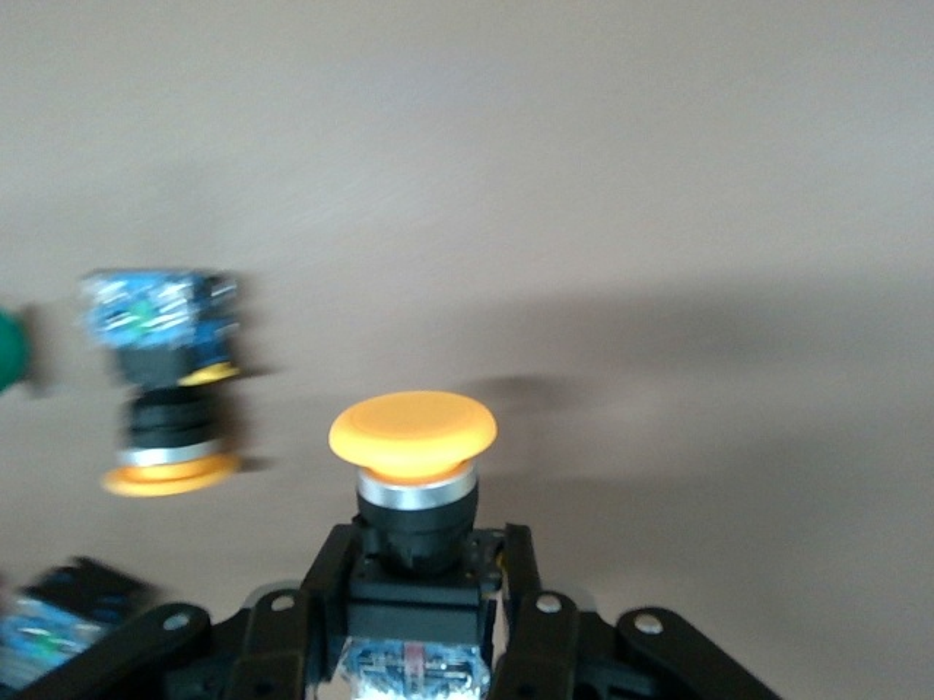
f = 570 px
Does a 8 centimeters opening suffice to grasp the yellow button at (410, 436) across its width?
yes
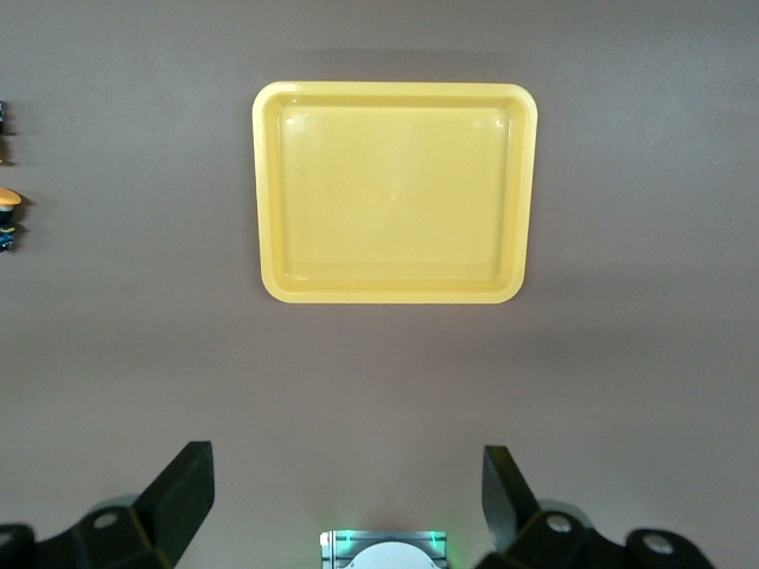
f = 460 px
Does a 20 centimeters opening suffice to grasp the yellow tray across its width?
no
